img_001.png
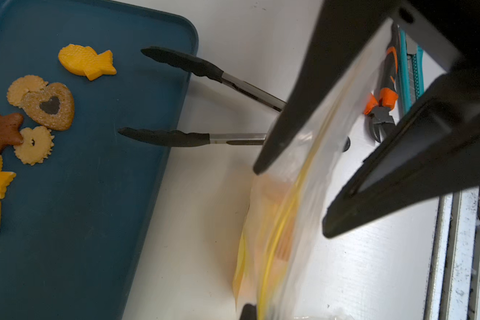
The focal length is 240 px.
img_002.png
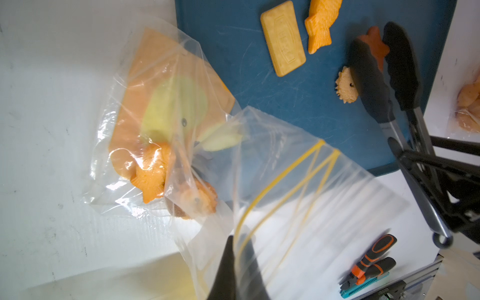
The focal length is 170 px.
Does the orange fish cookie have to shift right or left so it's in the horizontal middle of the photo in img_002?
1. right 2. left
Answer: 1.
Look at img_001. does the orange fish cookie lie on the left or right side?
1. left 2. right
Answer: 1.
